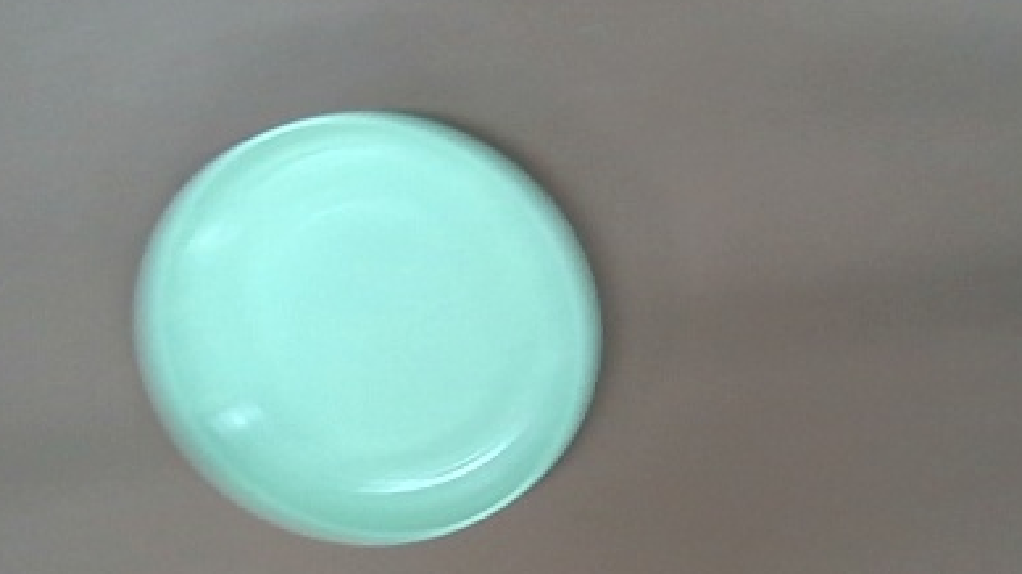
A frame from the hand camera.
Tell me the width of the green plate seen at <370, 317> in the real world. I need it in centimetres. Maybe 20.6 centimetres.
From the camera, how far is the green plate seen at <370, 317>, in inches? The depth is 18.7 inches.
